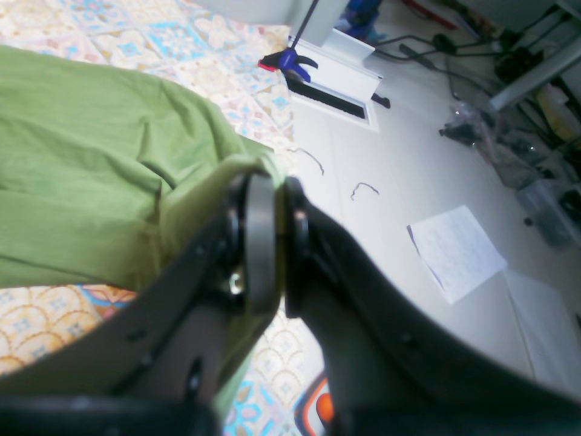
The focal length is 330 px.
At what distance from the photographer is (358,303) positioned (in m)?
0.07

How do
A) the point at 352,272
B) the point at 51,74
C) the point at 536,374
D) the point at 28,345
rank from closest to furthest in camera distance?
the point at 352,272 → the point at 28,345 → the point at 51,74 → the point at 536,374

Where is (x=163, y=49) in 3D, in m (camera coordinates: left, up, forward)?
(0.190, 0.252, 0.484)

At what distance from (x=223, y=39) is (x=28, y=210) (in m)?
0.42

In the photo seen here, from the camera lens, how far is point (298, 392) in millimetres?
344

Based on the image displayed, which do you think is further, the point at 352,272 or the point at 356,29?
the point at 356,29

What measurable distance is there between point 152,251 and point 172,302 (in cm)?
30.1

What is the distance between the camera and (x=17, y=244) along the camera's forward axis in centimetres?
28.2

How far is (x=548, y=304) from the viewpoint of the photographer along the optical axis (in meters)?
0.66

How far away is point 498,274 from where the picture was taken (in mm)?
627

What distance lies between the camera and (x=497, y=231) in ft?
2.30

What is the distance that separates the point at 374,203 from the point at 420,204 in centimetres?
11.5

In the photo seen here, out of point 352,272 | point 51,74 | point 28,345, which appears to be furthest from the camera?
point 51,74

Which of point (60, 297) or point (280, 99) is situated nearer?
point (60, 297)

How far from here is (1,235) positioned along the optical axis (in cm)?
27.9

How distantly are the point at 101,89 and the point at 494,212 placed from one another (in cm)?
76.3

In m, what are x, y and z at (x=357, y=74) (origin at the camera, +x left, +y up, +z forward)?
(-0.129, 0.278, 0.653)

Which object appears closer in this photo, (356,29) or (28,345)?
(28,345)

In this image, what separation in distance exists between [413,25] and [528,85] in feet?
1.24

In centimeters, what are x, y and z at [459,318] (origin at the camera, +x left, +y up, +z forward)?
(-25.5, -15.3, 51.9)

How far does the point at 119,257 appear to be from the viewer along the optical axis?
321 mm

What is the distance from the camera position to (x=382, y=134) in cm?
66.7

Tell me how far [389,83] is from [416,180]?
28.3 cm
